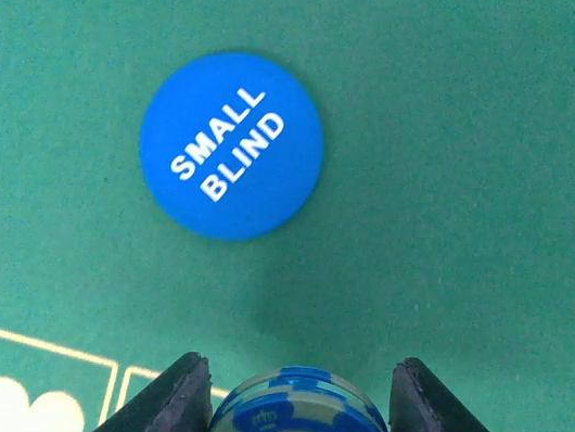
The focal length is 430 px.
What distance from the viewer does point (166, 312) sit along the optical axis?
118 millimetres

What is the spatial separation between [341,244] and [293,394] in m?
0.049

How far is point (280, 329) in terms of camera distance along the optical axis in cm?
11.7

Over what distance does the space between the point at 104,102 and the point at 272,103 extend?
1.86 inches

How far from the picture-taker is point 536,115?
4.47 inches

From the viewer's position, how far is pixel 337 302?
11.6 cm

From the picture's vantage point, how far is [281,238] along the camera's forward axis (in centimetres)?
11.7

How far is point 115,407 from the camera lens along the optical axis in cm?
11.9

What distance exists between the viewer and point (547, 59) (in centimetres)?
11.3

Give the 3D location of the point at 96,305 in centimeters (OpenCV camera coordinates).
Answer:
(-5.4, 2.5, 11.9)

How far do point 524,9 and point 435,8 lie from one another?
2.4cm

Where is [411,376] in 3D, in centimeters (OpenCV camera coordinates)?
(2.4, 3.0, 7.9)

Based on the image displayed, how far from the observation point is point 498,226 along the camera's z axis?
0.375 feet

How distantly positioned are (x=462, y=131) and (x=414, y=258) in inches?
1.45

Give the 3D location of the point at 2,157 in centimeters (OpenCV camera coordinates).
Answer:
(-8.0, -1.6, 12.1)

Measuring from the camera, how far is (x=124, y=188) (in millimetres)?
119

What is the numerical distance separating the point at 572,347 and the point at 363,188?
0.073 metres

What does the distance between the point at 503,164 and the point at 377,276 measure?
4.6cm
